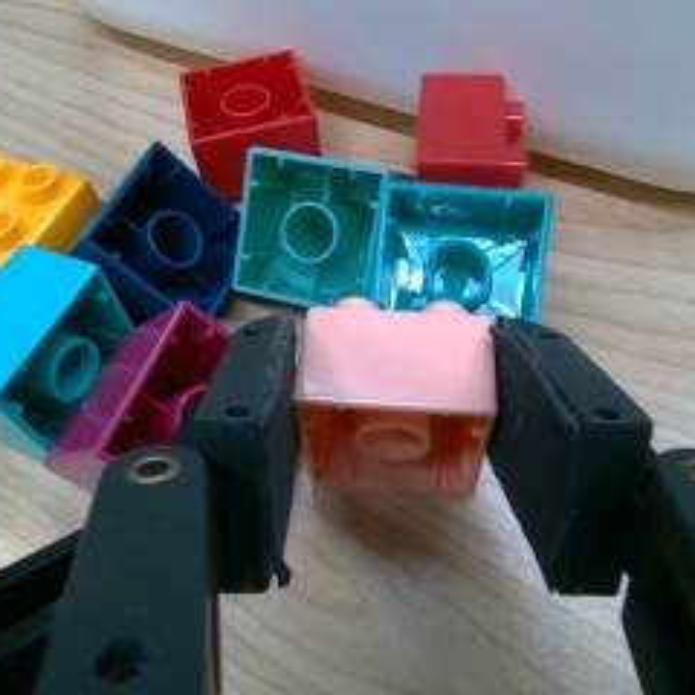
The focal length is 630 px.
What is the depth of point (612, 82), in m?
0.134
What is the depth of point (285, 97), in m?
0.168
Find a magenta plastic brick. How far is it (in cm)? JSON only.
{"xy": [154, 377], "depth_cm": 11.6}
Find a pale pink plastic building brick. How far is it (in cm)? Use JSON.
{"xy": [392, 386], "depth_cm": 9.1}
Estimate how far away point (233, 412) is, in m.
0.076
